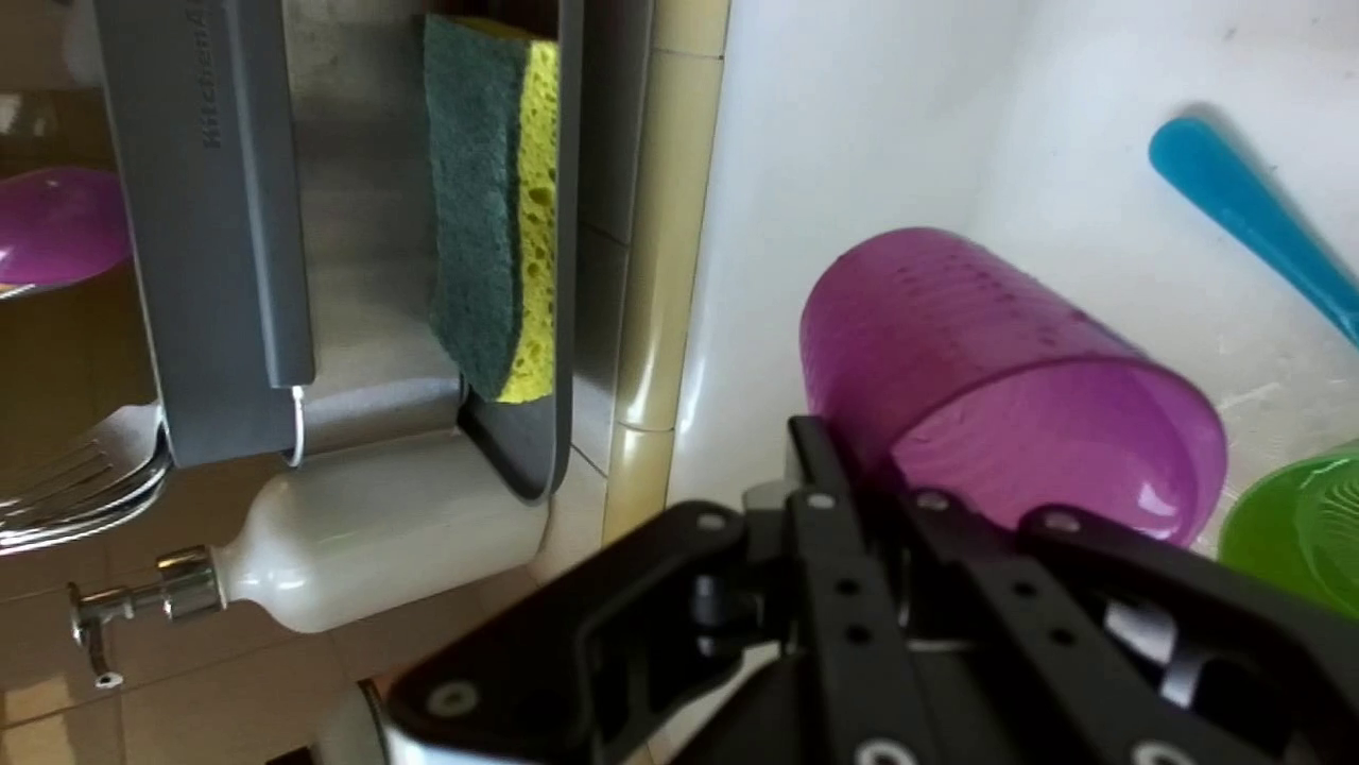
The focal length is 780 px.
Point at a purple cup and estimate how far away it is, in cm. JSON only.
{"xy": [64, 219], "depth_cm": 24.0}
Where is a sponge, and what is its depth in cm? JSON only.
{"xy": [488, 67], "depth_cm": 23.5}
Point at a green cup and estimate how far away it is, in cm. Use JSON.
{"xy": [1267, 548], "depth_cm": 23.7}
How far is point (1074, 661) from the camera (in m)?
0.084
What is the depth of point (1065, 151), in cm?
34.6
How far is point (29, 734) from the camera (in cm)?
40.8
